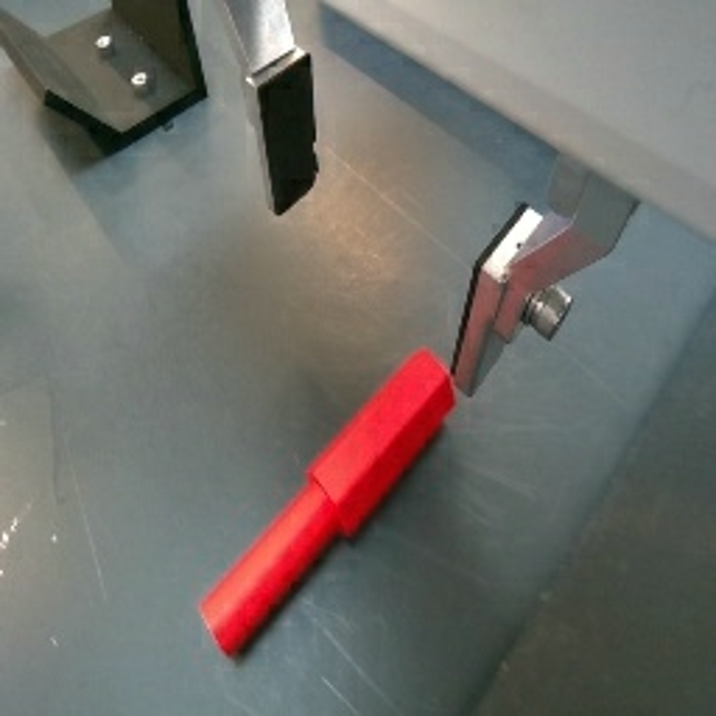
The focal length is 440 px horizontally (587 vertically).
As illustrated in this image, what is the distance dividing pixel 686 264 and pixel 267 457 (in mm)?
204

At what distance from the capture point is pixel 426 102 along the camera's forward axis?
26.6 centimetres

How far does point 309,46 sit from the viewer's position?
0.30 metres

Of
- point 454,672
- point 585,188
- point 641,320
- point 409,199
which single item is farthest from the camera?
point 409,199

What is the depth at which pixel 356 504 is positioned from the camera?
0.14m

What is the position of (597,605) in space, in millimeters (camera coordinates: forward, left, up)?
(121, -69, -52)

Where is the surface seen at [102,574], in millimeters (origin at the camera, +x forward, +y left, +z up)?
(147, 84, -56)

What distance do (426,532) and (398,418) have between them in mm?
32

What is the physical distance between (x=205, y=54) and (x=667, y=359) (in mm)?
304

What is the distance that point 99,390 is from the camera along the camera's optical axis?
0.591 ft

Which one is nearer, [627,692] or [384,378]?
[627,692]

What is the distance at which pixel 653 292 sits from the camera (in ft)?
0.65

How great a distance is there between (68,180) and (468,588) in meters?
0.26

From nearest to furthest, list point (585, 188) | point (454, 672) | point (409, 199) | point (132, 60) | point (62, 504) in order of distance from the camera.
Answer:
point (585, 188)
point (454, 672)
point (62, 504)
point (409, 199)
point (132, 60)

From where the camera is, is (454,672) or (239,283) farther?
(239,283)

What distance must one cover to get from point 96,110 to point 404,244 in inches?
7.34

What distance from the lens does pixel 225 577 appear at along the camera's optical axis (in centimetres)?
14.6

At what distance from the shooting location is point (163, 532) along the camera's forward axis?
153 mm

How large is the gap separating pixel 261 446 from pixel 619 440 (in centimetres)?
13.7

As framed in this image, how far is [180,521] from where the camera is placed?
0.15 meters

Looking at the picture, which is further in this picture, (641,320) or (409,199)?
(409,199)

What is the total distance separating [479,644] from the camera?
0.14 m

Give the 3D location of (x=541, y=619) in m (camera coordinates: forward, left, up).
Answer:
(0.129, -0.057, -0.058)
